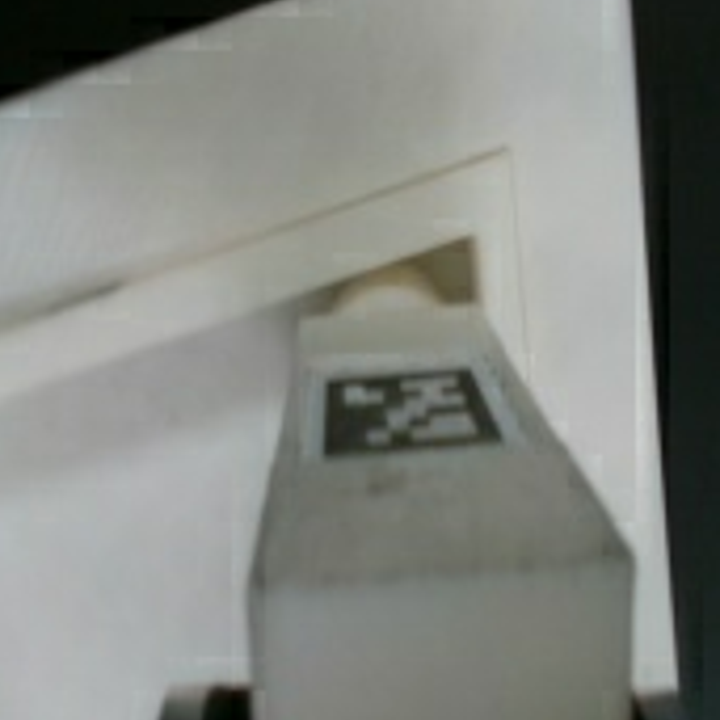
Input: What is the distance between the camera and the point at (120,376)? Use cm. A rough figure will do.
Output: Approx. 15cm
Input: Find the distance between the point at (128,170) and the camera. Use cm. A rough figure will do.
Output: Approx. 12cm
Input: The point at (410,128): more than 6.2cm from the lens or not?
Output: Yes
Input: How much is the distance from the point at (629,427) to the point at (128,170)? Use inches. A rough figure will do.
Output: Approx. 4in
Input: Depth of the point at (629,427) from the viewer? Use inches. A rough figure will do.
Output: Approx. 4in
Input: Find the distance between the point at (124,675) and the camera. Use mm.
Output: Approx. 155mm
